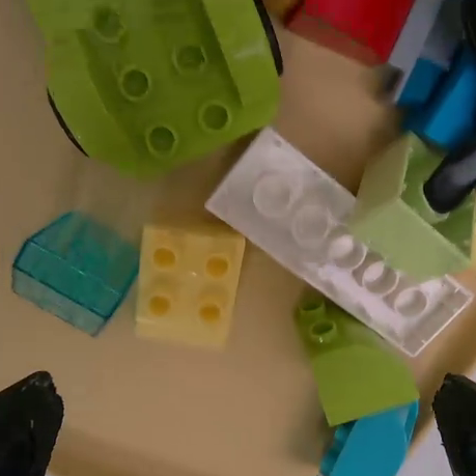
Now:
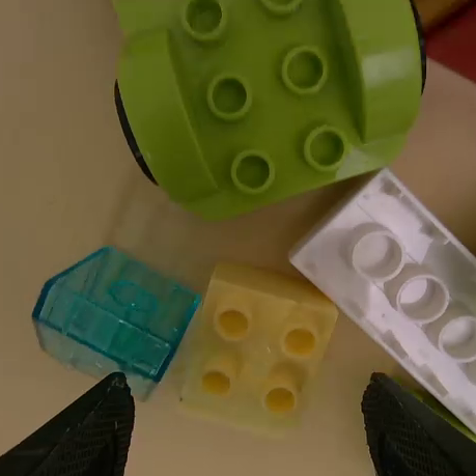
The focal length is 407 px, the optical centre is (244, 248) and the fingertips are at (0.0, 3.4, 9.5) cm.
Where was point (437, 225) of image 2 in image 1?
[314, 168]
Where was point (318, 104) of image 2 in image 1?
[204, 84]
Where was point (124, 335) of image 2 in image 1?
[81, 282]
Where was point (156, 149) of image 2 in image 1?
[84, 130]
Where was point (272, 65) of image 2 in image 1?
[164, 58]
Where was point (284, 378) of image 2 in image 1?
[210, 296]
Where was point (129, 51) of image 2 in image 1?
[52, 57]
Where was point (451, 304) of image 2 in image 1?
[334, 227]
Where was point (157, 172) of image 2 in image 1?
[87, 147]
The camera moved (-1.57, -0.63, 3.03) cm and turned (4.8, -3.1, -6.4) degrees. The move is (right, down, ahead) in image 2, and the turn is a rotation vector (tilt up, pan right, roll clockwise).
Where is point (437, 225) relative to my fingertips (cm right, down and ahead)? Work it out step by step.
Match in image 1: (314, 168)
Lens distortion: small
Without the rotation = (314, 168) rotated by (-4.8, 3.1, 6.4) degrees = (343, 212)
Disparity in x = 343 - 437 = -94 px
Pixels from centre = 343 - 244 = 99 px
Depth = (focal length * move right - pixels from centre * move ahead) / disparity = (407 * (-1.57) - 99 * 3.03) / (-94) = (-638.99 - 299.97) / (-94) = -938.96 / (-94) = 10.0 cm
Right of the camera = (x - centre x) * depth / focal length = (437 - 244) * 10.0 / 407 = 4.7 cm
Down from the camera = (y - centre y) * depth / focal length = (225 - 248) * 10.0 / 407 = -0.6 cm
From the fingertips = (right, down, depth) - fingertips = (4.7, -0.6, 10.0) - (0.0, 3.4, 9.5) = (4.7, -4.0, 0.5) cm
Would closing now pinch that exact spot? no
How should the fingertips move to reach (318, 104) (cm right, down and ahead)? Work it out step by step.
Match in image 1: (204, 84)
Lens distortion: small
Without the rotation = (204, 84) rotated by (-4.8, 3.1, 6.4) degrees = (243, 121)
Disparity in x = 243 - 318 = -75 px
Pixels from centre = 243 - 244 = -1 px
Depth = (focal length * move right - pixels from centre * move ahead) / disparity = (407 * (-1.57) - (-1) * 3.03) / (-75) = (-638.99 - (-3.03)) / (-75) = -635.96 / (-75) = 8.5 cm
Right of the camera = (x - centre x) * depth / focal length = (318 - 244) * 8.5 / 407 = 1.5 cm
Down from the camera = (y - centre y) * depth / focal length = (104 - 248) * 8.5 / 407 = -3.0 cm
From the fingertips = (right, down, depth) - fingertips = (1.5, -3.0, 8.5) - (0.0, 3.4, 9.5) = (1.5, -6.4, -1.0) cm
Would closing now pinch that exact spot? no
